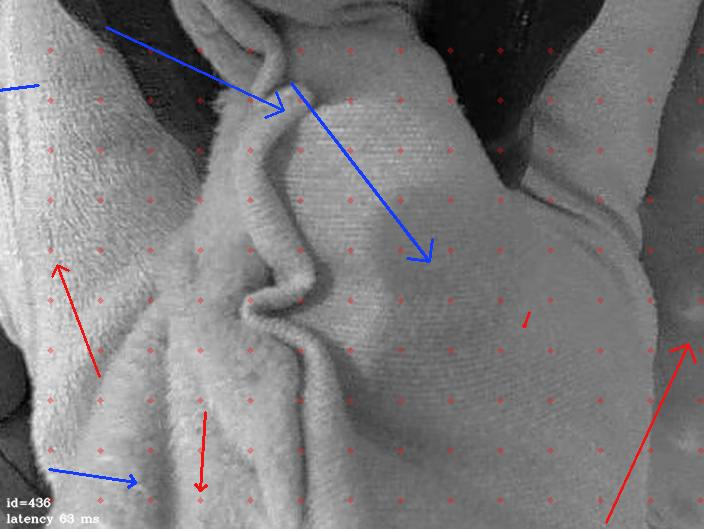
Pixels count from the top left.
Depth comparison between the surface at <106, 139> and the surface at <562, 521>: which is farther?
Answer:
The surface at <106, 139>.
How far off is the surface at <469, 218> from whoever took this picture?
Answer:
6.4cm.
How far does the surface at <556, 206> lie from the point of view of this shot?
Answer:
9.5cm.
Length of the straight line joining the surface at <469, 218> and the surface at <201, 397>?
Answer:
3.0cm.
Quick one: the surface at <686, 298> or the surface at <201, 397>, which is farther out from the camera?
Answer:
The surface at <686, 298>.
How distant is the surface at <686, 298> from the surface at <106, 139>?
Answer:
9.6cm.
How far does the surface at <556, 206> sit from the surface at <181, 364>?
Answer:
5.5cm.
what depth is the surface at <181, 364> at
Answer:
7.0cm.
